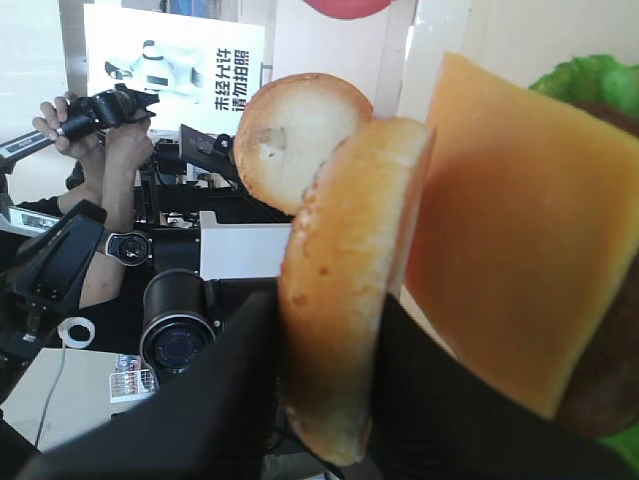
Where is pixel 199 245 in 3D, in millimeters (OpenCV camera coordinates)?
(-257, 44, 1017)

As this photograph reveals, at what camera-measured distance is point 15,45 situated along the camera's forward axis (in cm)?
291.0

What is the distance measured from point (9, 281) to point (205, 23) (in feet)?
9.259

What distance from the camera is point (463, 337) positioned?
15.4 cm

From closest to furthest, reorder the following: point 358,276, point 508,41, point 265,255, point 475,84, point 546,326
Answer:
point 358,276
point 546,326
point 475,84
point 508,41
point 265,255

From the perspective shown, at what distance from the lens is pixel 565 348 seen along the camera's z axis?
0.119 m

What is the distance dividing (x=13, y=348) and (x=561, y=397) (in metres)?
0.368

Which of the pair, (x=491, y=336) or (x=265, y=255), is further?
(x=265, y=255)

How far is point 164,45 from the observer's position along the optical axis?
9.408 feet

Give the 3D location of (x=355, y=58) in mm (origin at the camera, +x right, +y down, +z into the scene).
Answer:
(27, -134, 394)

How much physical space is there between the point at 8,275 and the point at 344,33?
0.338 m

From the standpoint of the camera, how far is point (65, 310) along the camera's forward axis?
0.396 metres

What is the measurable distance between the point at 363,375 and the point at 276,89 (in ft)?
0.758

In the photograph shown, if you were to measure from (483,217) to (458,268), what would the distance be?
0.020 metres

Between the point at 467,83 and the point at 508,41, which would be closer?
the point at 467,83

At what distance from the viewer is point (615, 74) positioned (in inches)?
5.00

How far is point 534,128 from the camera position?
0.409 feet

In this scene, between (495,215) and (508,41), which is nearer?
(495,215)

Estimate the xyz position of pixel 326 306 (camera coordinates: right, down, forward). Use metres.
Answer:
(0.001, 0.016, 0.097)

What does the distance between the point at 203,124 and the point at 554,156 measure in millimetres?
3145

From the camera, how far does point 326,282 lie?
0.097 m

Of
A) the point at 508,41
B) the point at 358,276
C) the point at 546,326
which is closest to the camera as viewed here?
the point at 358,276

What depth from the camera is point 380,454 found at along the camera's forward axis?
0.336 feet
